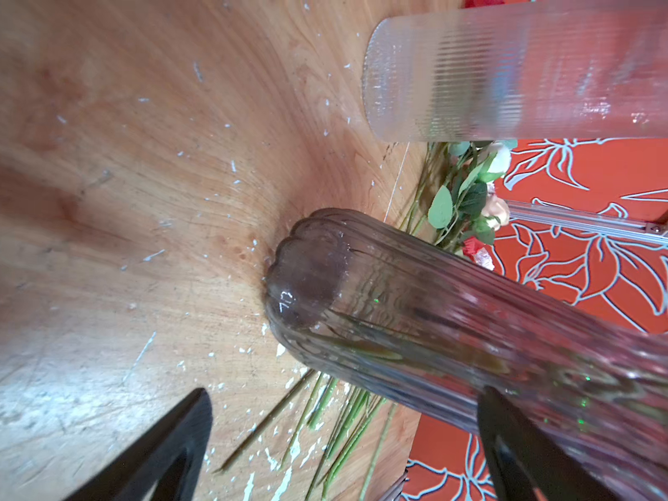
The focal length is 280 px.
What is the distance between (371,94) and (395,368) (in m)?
0.181

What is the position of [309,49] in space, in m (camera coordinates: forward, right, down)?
(0.163, -0.014, -0.111)

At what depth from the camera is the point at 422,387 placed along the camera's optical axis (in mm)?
132

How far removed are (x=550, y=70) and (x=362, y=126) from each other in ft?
0.402

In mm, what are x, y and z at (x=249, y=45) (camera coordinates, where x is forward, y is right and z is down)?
(134, -41, -92)

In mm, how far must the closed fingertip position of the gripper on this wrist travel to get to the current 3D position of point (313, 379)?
168

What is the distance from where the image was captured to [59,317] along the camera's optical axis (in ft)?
0.343

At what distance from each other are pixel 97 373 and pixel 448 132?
241 millimetres

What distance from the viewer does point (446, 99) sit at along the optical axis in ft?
0.620

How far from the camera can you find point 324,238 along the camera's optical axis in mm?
165

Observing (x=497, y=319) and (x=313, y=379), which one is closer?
(x=497, y=319)

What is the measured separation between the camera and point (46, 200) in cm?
9.4

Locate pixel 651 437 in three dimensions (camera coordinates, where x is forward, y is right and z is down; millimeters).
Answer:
(93, 106, 59)

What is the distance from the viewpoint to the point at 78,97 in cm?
9.4

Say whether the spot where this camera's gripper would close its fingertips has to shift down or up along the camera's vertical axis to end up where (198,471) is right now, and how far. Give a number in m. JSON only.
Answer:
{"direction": "down", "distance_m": 0.019}

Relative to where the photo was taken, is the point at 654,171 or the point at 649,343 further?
the point at 654,171

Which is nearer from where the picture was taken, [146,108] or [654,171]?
[146,108]

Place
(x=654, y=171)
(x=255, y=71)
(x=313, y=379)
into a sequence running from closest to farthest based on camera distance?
(x=255, y=71), (x=313, y=379), (x=654, y=171)

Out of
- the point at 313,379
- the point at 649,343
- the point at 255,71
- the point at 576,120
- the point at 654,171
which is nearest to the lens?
the point at 649,343

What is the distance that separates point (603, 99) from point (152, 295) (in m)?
0.249

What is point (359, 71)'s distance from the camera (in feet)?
0.670

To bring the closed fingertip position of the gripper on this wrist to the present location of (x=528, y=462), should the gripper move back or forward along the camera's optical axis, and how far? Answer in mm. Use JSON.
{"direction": "back", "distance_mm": 29}

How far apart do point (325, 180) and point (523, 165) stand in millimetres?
663

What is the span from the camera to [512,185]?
73.7 cm

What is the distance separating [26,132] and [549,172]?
0.833 metres

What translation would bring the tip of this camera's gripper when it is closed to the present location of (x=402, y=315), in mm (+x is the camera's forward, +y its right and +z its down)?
(44, 32, -18)

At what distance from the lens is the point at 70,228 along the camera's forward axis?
101 millimetres
